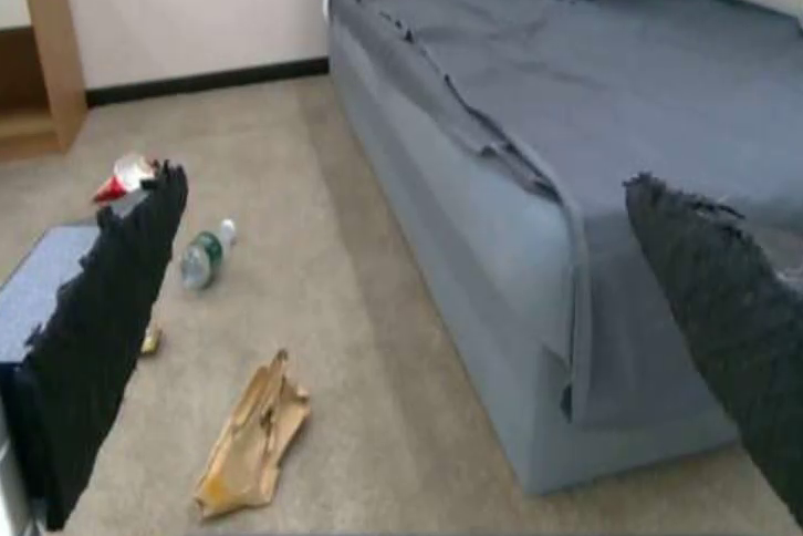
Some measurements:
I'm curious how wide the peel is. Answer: 84 mm wide.
